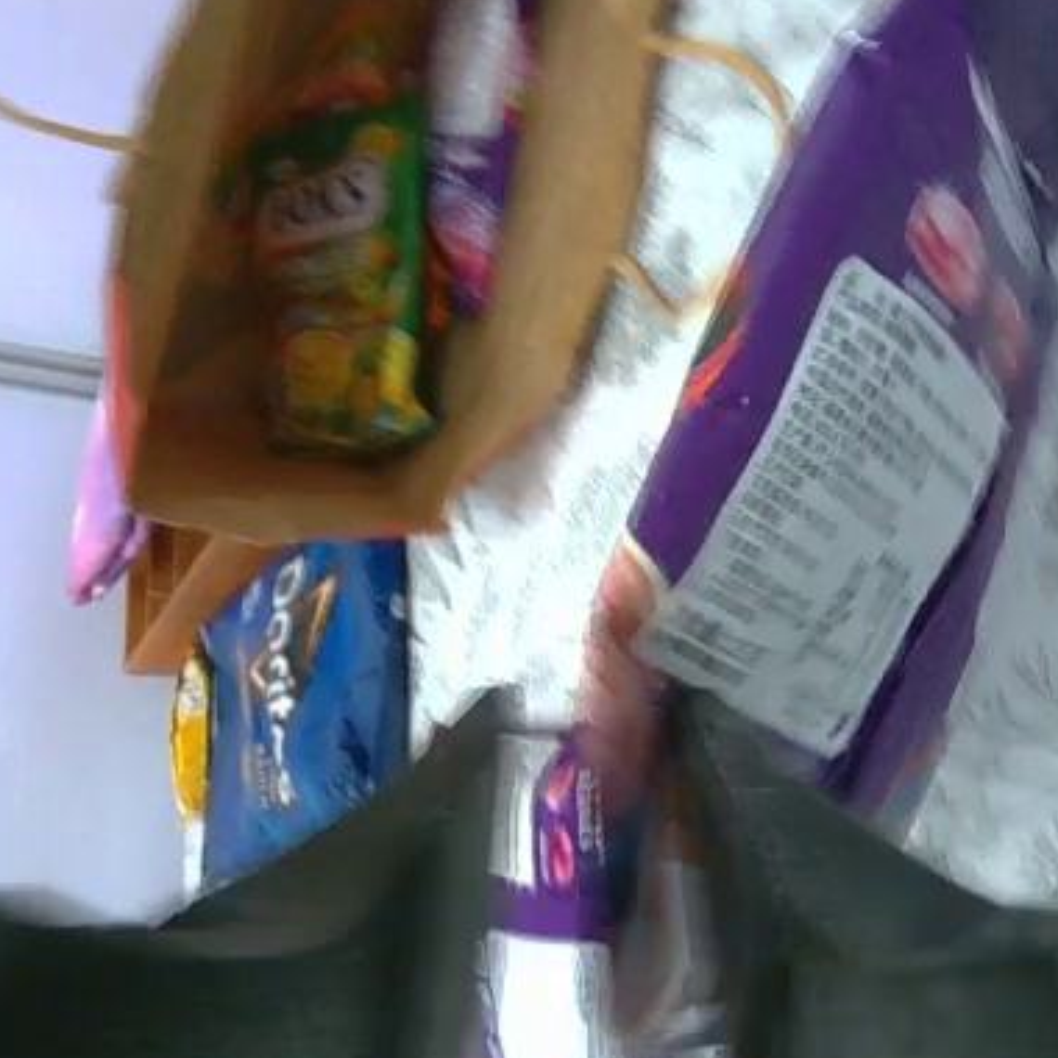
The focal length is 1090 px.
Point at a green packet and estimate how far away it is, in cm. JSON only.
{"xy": [335, 182], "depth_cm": 50.8}
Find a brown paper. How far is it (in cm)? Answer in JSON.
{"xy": [318, 496], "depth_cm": 41.4}
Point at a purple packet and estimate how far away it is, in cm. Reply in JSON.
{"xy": [485, 29], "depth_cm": 45.3}
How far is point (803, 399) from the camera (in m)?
0.134
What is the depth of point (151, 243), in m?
0.351
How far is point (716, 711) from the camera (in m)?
0.131
